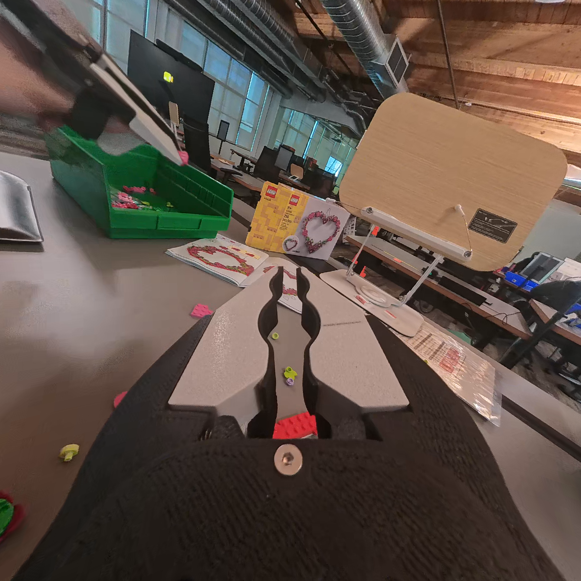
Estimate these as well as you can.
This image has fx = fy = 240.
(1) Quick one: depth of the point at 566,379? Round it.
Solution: 293 cm
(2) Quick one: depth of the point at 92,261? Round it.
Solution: 30 cm
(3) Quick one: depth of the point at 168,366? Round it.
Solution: 8 cm
